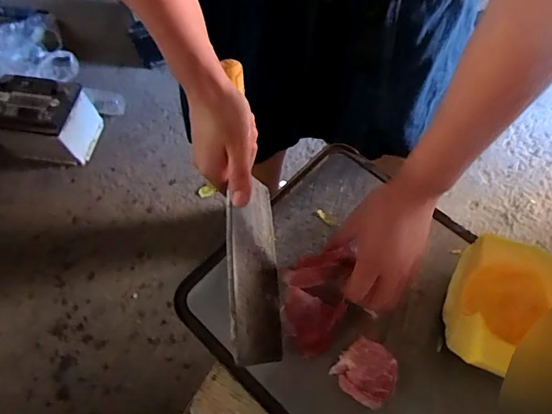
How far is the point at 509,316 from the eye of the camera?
1.307 feet

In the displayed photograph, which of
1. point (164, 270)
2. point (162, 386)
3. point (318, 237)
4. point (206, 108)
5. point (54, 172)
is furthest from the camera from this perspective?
point (54, 172)

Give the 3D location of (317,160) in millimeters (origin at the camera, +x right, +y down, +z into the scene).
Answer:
(55, -61, 538)

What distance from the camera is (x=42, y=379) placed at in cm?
90.8

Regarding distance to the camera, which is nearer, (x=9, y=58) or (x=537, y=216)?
(x=537, y=216)

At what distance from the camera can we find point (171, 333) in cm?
95.8

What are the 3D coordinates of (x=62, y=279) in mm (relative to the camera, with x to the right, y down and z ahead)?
(-529, 180, 1010)

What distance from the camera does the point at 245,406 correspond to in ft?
1.339

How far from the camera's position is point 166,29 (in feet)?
1.120

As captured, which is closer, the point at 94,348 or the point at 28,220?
the point at 94,348

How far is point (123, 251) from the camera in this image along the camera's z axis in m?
1.054

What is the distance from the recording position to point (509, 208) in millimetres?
1086

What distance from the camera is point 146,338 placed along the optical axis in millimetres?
952

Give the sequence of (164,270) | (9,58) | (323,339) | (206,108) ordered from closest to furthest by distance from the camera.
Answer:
(206,108)
(323,339)
(164,270)
(9,58)

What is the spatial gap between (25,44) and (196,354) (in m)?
1.190

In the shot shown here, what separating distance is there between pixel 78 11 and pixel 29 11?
0.626 feet

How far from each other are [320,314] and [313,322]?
0.010m

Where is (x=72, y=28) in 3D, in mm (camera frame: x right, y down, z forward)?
(-761, -669, 1522)

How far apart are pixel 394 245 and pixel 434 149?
94mm

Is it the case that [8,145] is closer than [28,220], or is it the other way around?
[28,220]

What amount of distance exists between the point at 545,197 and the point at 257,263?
101.8 centimetres

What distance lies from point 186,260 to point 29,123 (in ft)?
1.762

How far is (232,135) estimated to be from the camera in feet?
1.190
